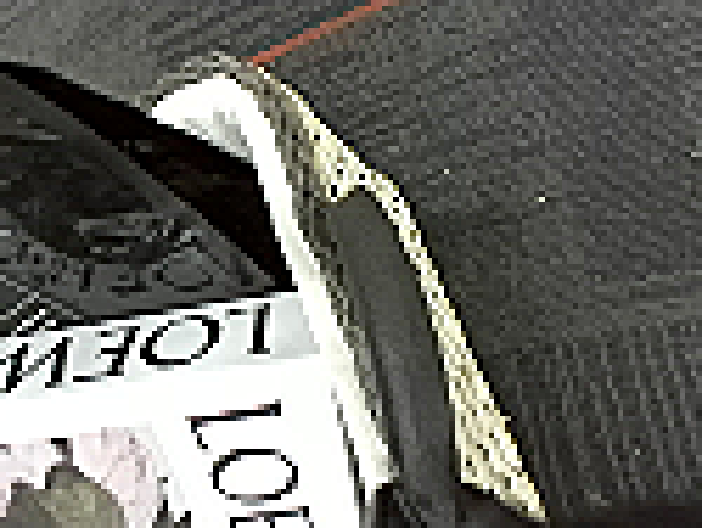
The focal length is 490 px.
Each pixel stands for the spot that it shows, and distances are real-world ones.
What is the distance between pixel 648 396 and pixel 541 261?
9.4 centimetres

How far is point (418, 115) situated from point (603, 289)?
160mm

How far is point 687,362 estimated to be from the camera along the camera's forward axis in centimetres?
26.7

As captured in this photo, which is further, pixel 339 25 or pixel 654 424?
pixel 339 25

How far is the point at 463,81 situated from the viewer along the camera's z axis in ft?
1.055

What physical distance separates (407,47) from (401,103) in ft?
0.127

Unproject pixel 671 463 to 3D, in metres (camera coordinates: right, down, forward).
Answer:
(0.176, 0.109, 0.268)

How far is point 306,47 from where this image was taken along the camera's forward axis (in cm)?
36.7

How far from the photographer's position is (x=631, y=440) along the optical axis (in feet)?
0.905

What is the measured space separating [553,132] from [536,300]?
4.05 inches

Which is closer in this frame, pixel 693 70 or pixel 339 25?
pixel 693 70

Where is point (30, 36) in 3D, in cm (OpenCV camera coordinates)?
(-31.8, -22.6, 48.2)

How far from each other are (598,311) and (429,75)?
18.4 centimetres

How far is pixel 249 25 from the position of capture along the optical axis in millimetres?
387

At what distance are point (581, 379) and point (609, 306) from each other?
1.80 inches

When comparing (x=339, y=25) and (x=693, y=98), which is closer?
(x=693, y=98)

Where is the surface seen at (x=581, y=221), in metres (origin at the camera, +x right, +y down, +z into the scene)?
(0.136, -0.025, 0.291)

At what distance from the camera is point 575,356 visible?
0.289m

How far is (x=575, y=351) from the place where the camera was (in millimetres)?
289

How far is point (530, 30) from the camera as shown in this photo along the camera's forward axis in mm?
307

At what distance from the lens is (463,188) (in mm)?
319
